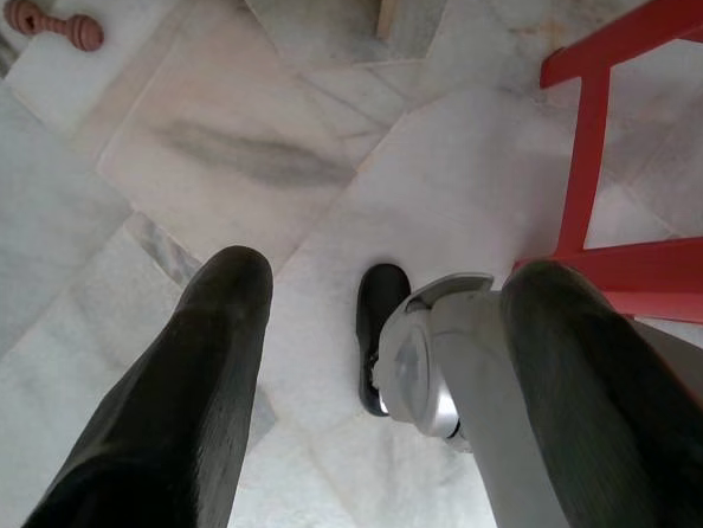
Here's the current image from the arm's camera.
Guess how far the surface at x=443, y=166 is from the lens. In centimeters, please.
Answer: approximately 64.7 cm
What's the camera depth reading for the surface at x=488, y=234? In centimeters, please.
Answer: approximately 65.1 cm
Estimate depth: the surface at x=251, y=476. In centimeters, please.
Answer: approximately 64.5 cm
Q: distance between the surface at x=488, y=234 and the surface at x=362, y=469? In centimeters, please.
Answer: approximately 35.8 cm
depth of the surface at x=362, y=469
In centimeters, please.
Answer: approximately 65.2 cm
Q: distance between the surface at x=251, y=476 and the surface at x=443, y=166? In centimeters, please.
Answer: approximately 48.6 cm
